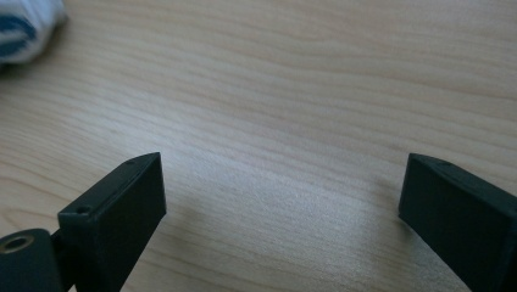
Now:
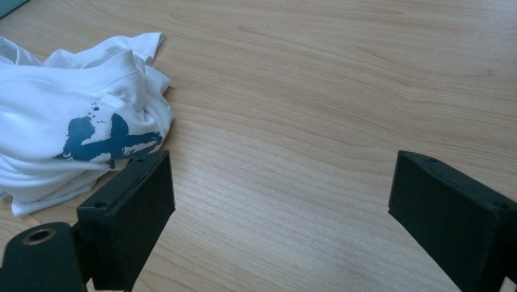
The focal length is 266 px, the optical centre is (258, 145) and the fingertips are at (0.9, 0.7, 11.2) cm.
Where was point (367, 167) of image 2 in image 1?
[322, 63]
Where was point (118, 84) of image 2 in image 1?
out of view
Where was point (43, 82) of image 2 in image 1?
out of view
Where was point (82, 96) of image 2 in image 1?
out of view
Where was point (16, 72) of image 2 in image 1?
out of view
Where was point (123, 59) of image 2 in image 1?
out of view
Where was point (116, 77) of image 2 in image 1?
out of view
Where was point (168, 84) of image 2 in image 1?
out of view
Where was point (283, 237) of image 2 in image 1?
[210, 155]
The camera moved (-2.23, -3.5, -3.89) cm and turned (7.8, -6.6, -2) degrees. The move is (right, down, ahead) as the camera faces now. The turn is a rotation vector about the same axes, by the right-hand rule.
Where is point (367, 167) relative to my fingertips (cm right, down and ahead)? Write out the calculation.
Same point in image 1: (322, 63)
Lens distortion: small
With the camera's turn undone = (322, 63) rotated by (-7.8, 6.6, 2) degrees = (355, 102)
Parallax in y = 102 - 167 = -65 px
Pixels from centre = 102 - 145 = -43 px
Depth = (focal length * move down - pixels from centre * move ahead) / parallax = (266 * (-3.5) - (-43) * (-3.89)) / (-65) = (-931 - 167.27) / (-65) = -1098.27 / (-65) = 16.9 cm
Right of the camera = (x - centre x) * depth / focal length = (367 - 258) * 16.9 / 266 = 6.9 cm
Down from the camera = (y - centre y) * depth / focal length = (167 - 145) * 16.9 / 266 = 1.4 cm
Offset = (right, down, depth) - fingertips = (6.9, 1.4, 16.9) - (0.9, 0.7, 11.2) = (6.0, 0.7, 5.7) cm
Between the fingers? no
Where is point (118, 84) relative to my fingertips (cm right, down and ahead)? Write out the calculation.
Same point in image 1: out of view, so can't triangulate
Depth ~ 16.8 cm
Right of the camera = (x - centre x) * depth / focal length = (118 - 258) * 16.8 / 266 = -8.8 cm
Down from the camera = (y - centre y) * depth / focal length = (84 - 145) * 16.8 / 266 = -3.9 cm
Offset = (right, down, depth) - fingertips = (-8.8, -3.9, 16.8) - (0.9, 0.7, 11.2) = (-9.7, -4.6, 5.6) cm
Between the fingers? no
